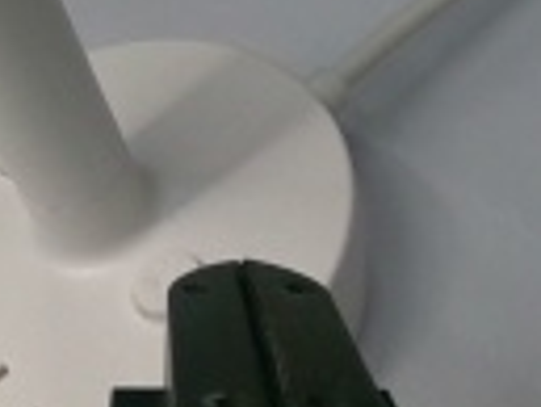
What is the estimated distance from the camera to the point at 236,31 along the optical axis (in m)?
0.25

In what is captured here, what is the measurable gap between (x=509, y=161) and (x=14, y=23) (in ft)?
0.39

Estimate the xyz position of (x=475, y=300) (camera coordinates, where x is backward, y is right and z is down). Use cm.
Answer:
(-19.0, 4.1, 2.0)

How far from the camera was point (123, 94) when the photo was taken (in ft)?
0.66

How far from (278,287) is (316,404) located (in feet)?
0.10

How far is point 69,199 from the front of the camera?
0.16 m

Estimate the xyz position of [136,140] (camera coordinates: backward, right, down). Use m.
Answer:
(-0.192, -0.029, -0.013)

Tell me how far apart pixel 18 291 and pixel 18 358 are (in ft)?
0.05

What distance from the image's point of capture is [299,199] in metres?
0.18

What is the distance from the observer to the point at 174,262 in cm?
17.0

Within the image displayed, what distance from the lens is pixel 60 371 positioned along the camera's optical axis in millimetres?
161

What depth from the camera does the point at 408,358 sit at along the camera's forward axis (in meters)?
0.18

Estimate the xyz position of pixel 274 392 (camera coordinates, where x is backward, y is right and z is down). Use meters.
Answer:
(-0.081, 0.000, 0.017)

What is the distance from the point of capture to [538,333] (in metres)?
0.18

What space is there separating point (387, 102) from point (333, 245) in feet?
0.23

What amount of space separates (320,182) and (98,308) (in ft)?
0.16

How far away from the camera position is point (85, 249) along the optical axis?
172 millimetres
